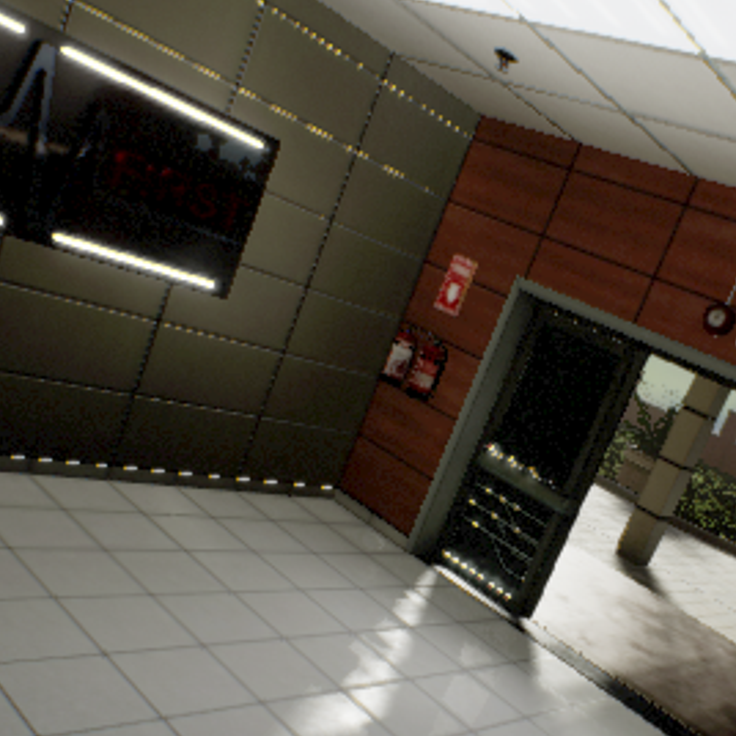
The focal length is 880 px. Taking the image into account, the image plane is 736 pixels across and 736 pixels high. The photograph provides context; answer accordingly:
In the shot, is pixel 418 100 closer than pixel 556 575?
Yes

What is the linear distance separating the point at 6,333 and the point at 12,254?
45cm

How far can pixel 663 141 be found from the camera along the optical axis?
5163 millimetres

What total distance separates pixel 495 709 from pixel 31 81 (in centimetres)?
402

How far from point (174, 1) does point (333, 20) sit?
1066 millimetres

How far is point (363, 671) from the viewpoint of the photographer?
181 inches

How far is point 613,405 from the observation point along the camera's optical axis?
6.06 meters

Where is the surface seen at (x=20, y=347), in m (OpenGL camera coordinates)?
(-1.91, 0.07, -5.50)

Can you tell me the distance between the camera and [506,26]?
4.48 m

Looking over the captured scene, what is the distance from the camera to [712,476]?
25.8 metres

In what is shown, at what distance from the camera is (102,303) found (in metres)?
5.71

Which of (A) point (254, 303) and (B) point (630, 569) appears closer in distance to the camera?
(A) point (254, 303)

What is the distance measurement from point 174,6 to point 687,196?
3.22 metres

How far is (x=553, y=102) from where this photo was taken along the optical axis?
5546 mm

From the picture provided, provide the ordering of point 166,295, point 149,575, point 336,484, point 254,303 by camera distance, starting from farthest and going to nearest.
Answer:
point 336,484 → point 254,303 → point 166,295 → point 149,575

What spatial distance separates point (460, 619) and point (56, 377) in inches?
115

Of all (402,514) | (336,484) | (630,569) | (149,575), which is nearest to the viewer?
(149,575)

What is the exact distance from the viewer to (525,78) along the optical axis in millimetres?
5281

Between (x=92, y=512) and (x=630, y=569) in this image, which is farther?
(x=630, y=569)

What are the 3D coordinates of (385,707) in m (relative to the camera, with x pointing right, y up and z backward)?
(0.10, -1.72, -4.30)

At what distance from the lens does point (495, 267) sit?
264 inches

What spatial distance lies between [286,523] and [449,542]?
129 centimetres

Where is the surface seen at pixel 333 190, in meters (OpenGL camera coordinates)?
(-0.18, 1.18, -6.46)
